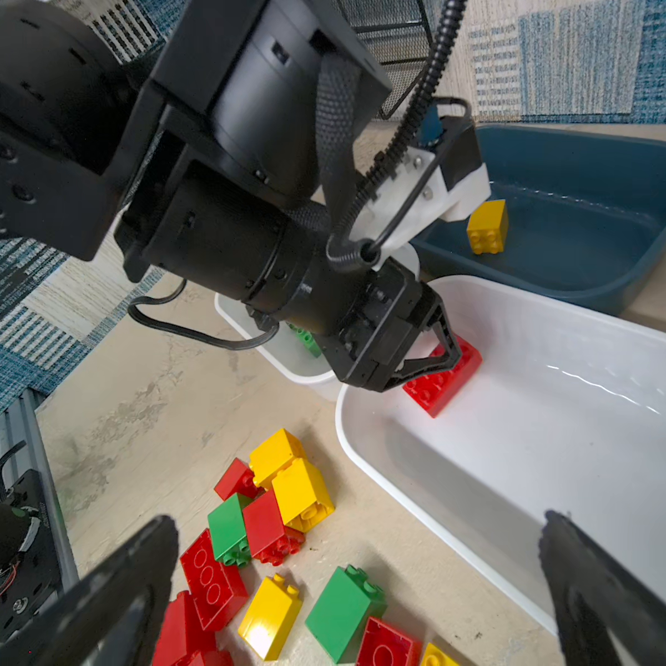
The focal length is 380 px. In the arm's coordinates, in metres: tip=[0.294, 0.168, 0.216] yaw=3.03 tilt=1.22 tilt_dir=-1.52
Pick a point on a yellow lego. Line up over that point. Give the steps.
Yellow lego: at (275, 606)
Going straight down, the gripper lands at: (485, 620)
Offset right in the picture ≈ -0.149 m
Offset up in the picture ≈ 0.013 m
Picture right, in the arm's axes = (cos(yaw), sin(yaw)) = (cos(3.03), sin(3.03)) = (-0.994, 0.111)
Picture up, in the arm's axes = (-sin(yaw), cos(yaw)) = (-0.111, -0.994)
Move = offset right · picture right + offset up · picture up = -0.149 · (-0.994, 0.111) + 0.013 · (-0.111, -0.994) = (0.147, -0.029) m
New position = tip + move = (0.294, 0.168) + (0.147, -0.029) = (0.441, 0.139) m
Distance to move = √(0.147² + (-0.029)²) = 0.150 m
Lined up before the move (within 0.02 m)? 0.150 ≥ 0.02, so no
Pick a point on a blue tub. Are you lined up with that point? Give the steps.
Blue tub: at (600, 195)
Going straight down, the gripper lands at: (485, 620)
Offset right in the picture ≈ 0.180 m
Offset up in the picture ≈ 0.296 m
Picture right, in the arm's axes = (cos(yaw), sin(yaw)) = (cos(3.03), sin(3.03)) = (-0.994, 0.111)
Picture up, in the arm's axes = (-sin(yaw), cos(yaw)) = (-0.111, -0.994)
Move = offset right · picture right + offset up · picture up = 0.180 · (-0.994, 0.111) + 0.296 · (-0.111, -0.994) = (-0.212, -0.274) m
New position = tip + move = (0.294, 0.168) + (-0.212, -0.274) = (0.082, -0.106) m
Distance to move = √((-0.212)² + (-0.274)²) = 0.346 m
Lined up (within 0.02 m)? 0.346 ≥ 0.02, so no
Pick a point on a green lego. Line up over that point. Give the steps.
Green lego: at (352, 600)
Going straight down, the gripper lands at: (485, 620)
Offset right in the picture ≈ -0.079 m
Offset up in the picture ≈ 0.011 m
Picture right, in the arm's axes = (cos(yaw), sin(yaw)) = (cos(3.03), sin(3.03)) = (-0.994, 0.111)
Picture up, in the arm's axes = (-sin(yaw), cos(yaw)) = (-0.111, -0.994)
Move = offset right · picture right + offset up · picture up = -0.079 · (-0.994, 0.111) + 0.011 · (-0.111, -0.994) = (0.077, -0.020) m
New position = tip + move = (0.294, 0.168) + (0.077, -0.020) = (0.371, 0.148) m
Distance to move = √(0.077² + (-0.020)²) = 0.080 m
Lined up before the move (within 0.02 m)? 0.080 ≥ 0.02, so no
